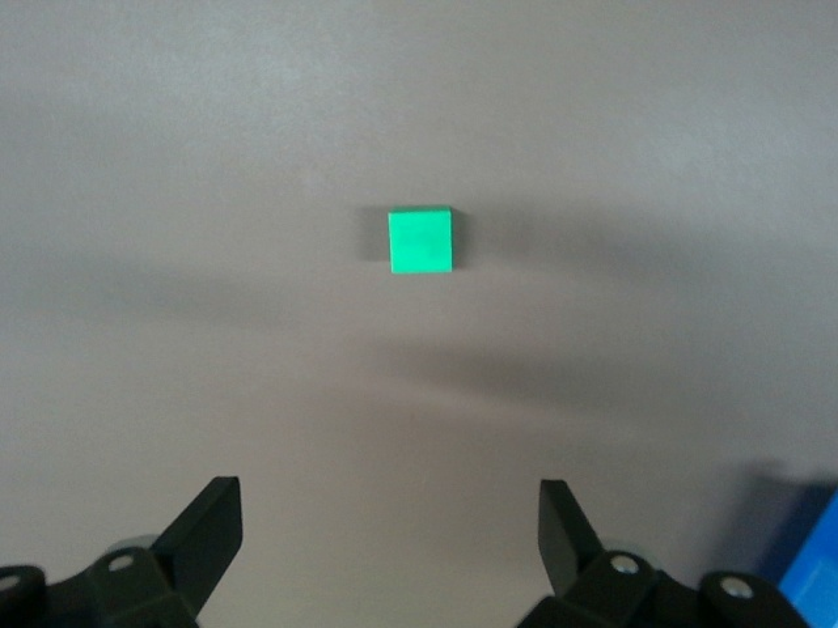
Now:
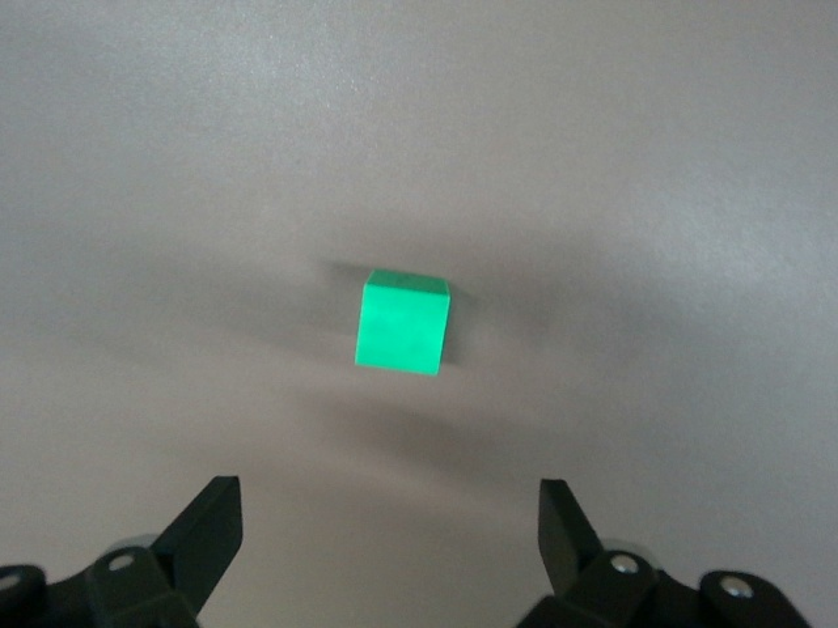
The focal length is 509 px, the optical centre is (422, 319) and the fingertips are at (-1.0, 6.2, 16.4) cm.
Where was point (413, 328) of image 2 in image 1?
[429, 238]
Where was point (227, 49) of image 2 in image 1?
[263, 66]
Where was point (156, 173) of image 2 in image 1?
[227, 165]
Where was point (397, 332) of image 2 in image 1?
[417, 243]
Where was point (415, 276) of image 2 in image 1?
[424, 206]
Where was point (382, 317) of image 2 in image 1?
[405, 233]
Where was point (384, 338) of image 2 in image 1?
[409, 249]
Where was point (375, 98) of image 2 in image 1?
[372, 80]
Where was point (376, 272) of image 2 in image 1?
[395, 208]
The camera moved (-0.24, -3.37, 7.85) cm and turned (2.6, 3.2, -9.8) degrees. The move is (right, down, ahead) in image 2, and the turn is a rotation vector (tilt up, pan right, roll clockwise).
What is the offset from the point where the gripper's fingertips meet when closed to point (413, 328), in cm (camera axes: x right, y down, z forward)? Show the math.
In image 1: (429, 238)
Lens distortion: small
Without the rotation = (429, 238) rotated by (-2.6, -3.2, 9.8) degrees = (412, 261)
Parallax in y = 261 - 328 = -67 px
Pixels from centre = 261 - 319 = -58 px
Depth = (focal length * move down - pixels from centre * move ahead) / parallax = (509 * (-3.37) - (-58) * 7.85) / (-67) = (-1715.33 - (-455.3)) / (-67) = -1260.03 / (-67) = 18.8 cm
Right of the camera = (x - centre x) * depth / focal length = (413 - 422) * 18.8 / 509 = -0.3 cm
Down from the camera = (y - centre y) * depth / focal length = (328 - 319) * 18.8 / 509 = 0.3 cm
From the fingertips = (right, down, depth) - fingertips = (-0.3, 0.3, 18.8) - (-1.0, 6.2, 16.4) = (0.7, -5.9, 2.4) cm
Between the fingers? no
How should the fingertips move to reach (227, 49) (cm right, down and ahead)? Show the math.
In image 1: (263, 66)
Lens distortion: small
Without the rotation = (263, 66) rotated by (-2.6, -3.2, 9.8) degrees = (279, 65)
Parallax in x = 279 - 227 = 52 px
Pixels from centre = 279 - 422 = -143 px
Depth = (focal length * move right - pixels from centre * move ahead) / parallax = (509 * (-0.24) - (-143) * 7.85) / 52 = (-122.16 - (-1122.55)) / 52 = 1000.39 / 52 = 19.2 cm
Right of the camera: about -7.5 cm
Down from the camera: about -10.3 cm
From the fingertips = (right, down, depth) - fingertips = (-7.5, -10.3, 19.2) - (-1.0, 6.2, 16.4) = (-6.5, -16.5, 2.8) cm
Between the fingers? no
